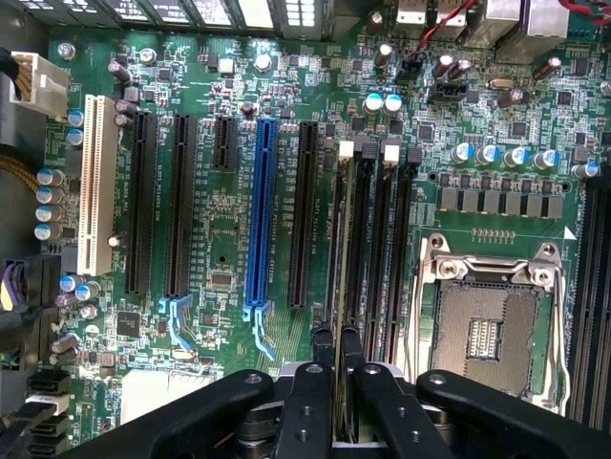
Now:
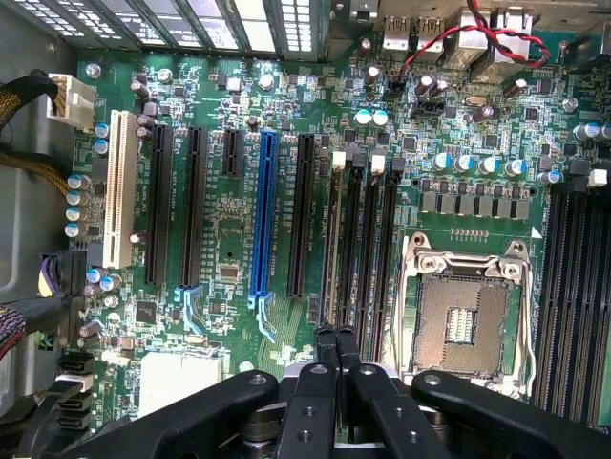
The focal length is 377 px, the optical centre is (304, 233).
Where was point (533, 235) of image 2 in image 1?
[566, 236]
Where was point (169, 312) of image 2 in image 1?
[154, 324]
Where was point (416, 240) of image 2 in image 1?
[434, 242]
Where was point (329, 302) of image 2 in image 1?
[336, 313]
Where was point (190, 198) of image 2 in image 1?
[177, 195]
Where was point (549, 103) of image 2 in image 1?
[585, 86]
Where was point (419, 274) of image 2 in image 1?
[437, 281]
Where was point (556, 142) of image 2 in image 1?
[592, 131]
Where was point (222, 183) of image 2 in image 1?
[214, 178]
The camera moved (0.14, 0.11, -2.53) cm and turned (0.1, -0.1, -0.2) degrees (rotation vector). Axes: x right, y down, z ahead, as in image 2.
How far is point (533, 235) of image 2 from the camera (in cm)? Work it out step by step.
Match in image 1: (566, 236)
Lens distortion: small
Corrected for the turn = (566, 236) rotated by (-0.1, 0.1, 0.2) degrees = (567, 238)
Shift in x = 567 - 533 = 34 px
Pixels from centre = 567 - 304 = 263 px
Depth = (focal length * move right - pixels from centre * move ahead) / shift = (377 * 0.14 - 263 * (-2.53)) / 34 = (52.78 - (-665.39)) / 34 = 718.17 / 34 = 21.1 cm
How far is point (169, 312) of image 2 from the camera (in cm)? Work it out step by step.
Match in image 1: (154, 324)
Lens distortion: small
Corrected for the turn = (154, 324) rotated by (-0.1, 0.1, 0.2) degrees = (154, 324)
Shift in x = 154 - 169 = -15 px
Pixels from centre = 154 - 304 = -150 px
Depth = (focal length * move right - pixels from centre * move ahead) / shift = (377 * 0.14 - (-150) * (-2.53)) / (-15) = (52.78 - 379.5) / (-15) = -326.72 / (-15) = 21.8 cm
